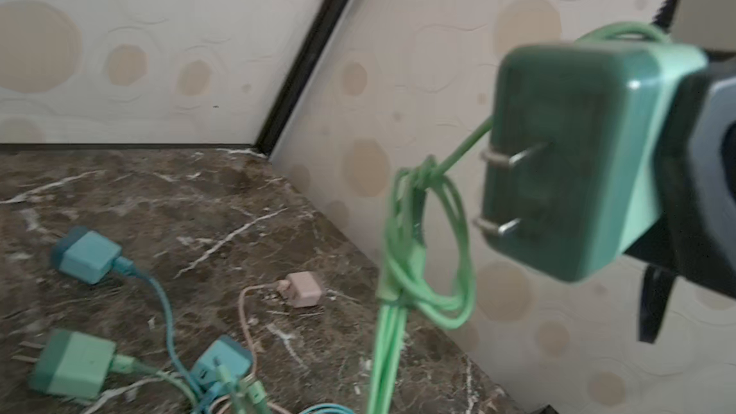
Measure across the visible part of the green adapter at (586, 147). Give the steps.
Actual size: about 3.2 cm
Edges: (493, 118), (651, 167)
Size in pixels = sqrt((651 - 493)^2 + (167 - 118)^2) = 165 px
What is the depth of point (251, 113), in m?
0.83
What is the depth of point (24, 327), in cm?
35.8
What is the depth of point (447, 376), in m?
0.65
